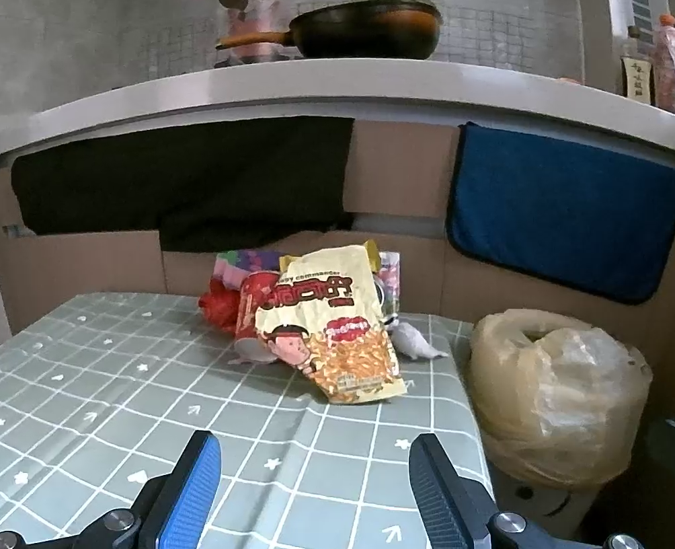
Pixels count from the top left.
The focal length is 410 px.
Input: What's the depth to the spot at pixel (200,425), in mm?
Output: 330
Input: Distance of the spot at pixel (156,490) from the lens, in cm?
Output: 7.9
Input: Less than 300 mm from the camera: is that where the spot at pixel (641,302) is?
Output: No.
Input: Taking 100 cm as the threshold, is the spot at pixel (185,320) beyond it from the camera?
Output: No.
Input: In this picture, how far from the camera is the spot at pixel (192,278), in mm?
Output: 641
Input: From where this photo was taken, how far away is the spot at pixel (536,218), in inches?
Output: 20.6
